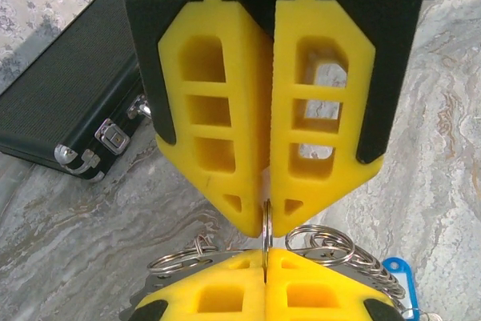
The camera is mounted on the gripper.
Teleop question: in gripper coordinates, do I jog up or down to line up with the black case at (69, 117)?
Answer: Down.
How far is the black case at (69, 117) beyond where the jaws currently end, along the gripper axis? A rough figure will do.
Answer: 26 cm.
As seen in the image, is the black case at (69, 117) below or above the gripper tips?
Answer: Above.
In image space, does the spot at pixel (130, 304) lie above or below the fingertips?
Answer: Below.
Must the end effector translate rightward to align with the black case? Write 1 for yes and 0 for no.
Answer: 0
